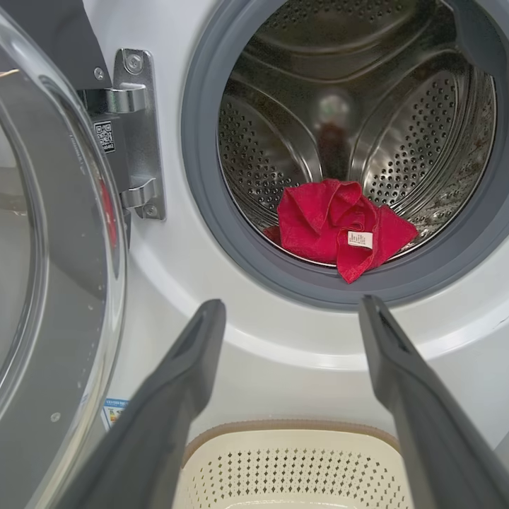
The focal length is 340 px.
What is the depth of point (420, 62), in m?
0.515
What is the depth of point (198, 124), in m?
0.269
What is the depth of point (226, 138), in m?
0.539
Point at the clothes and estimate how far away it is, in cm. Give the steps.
Position in the image: (342, 225)
Opposite edges: (282, 195), (394, 254)
Size in pixels = sqrt((394 - 282)**2 + (254 - 195)**2) = 127 px
Real size ~ 15.5 cm
Distance = focal length * real size / size in pixels = 340 * 15.5 / 127 = 41.5 cm
